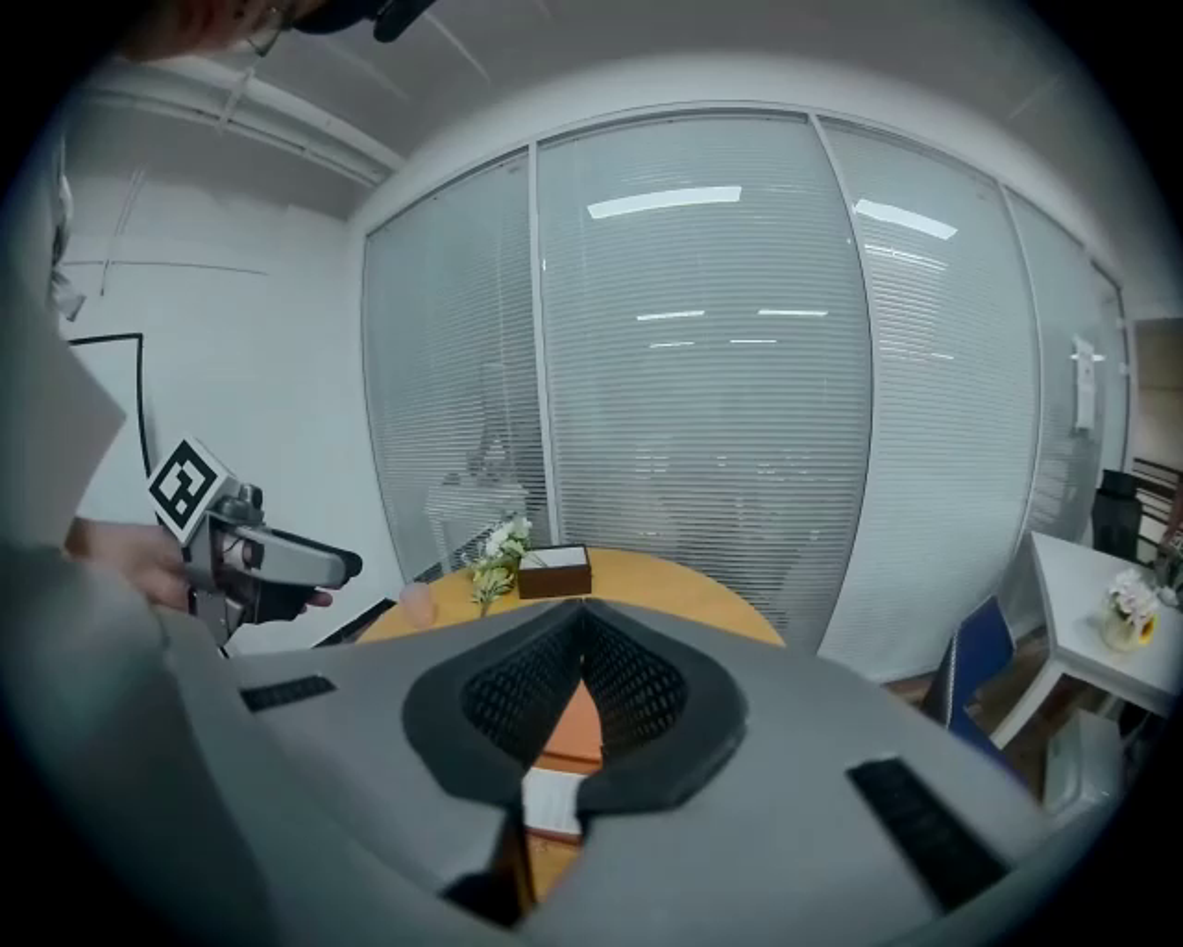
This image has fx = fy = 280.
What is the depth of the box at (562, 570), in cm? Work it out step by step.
Real size ~ 19.5 cm
Opposite edges: (519, 574), (590, 569)
Size in pixels = sqrt((590 - 519)**2 + (574 - 569)**2) = 71 px
Depth = focal length * real size / size in pixels = 280 * 19.5 / 71 = 76.9 cm
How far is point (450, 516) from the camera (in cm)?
125.7
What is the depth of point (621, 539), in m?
1.017
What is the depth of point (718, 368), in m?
0.789
